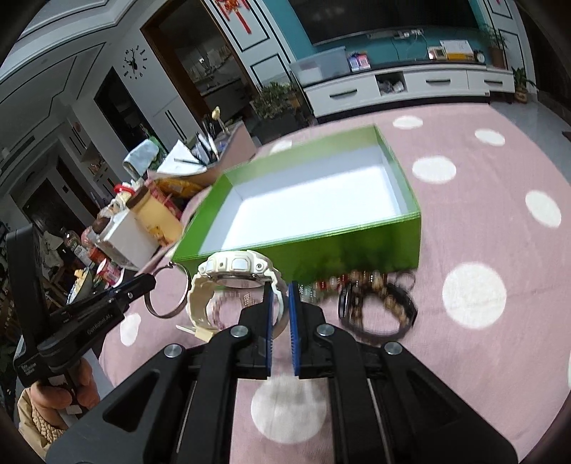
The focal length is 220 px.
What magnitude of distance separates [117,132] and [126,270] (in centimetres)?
377.8

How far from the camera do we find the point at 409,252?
0.168 metres

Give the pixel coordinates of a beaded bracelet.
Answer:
(375, 282)

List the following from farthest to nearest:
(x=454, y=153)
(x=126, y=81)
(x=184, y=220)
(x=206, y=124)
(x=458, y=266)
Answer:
(x=126, y=81) → (x=206, y=124) → (x=184, y=220) → (x=454, y=153) → (x=458, y=266)

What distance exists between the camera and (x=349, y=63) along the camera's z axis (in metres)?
1.323

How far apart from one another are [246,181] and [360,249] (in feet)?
0.897

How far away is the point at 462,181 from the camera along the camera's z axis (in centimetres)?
22.3

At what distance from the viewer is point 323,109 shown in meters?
1.626

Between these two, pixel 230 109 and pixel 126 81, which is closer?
pixel 126 81

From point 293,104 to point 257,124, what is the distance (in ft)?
1.258

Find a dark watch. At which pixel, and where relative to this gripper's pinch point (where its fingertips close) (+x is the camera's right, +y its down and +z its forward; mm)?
[378, 318], offset (86, 41, 45)

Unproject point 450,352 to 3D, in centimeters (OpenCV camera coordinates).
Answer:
(13.7, 9.8, 11.9)

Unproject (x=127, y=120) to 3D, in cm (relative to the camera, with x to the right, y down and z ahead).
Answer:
(-284.0, -204.4, 289.9)

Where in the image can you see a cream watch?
(236, 282)

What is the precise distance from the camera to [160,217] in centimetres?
41.3

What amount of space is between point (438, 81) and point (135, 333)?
217.0cm

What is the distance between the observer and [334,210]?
29.5 centimetres

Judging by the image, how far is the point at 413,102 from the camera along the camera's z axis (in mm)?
1339

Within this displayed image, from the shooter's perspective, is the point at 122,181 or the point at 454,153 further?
the point at 122,181

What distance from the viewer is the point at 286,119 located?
1617mm
